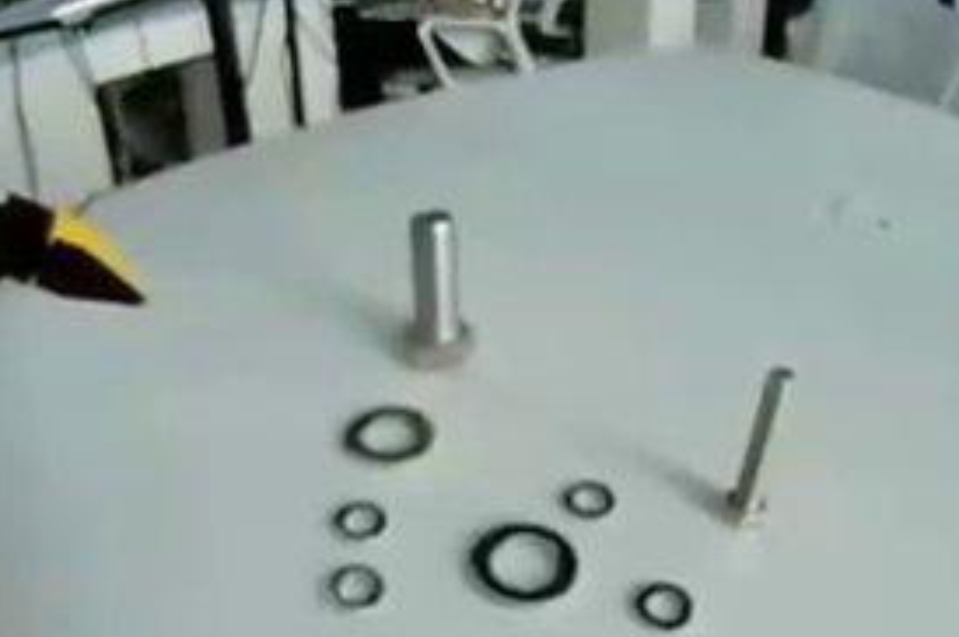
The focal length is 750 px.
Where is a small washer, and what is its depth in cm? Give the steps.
Pixel: (498, 540)
Edge pixels: (470, 563), (575, 563)
Span in the image = 575 - 470 = 105 px
Physical span ≈ 3.4 cm
Depth = focal length × physical span / span in the image = 750 × 3.4 / 105 = 24.3 cm
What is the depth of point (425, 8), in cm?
221.9
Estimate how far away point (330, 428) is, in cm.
29.4
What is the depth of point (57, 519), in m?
0.26
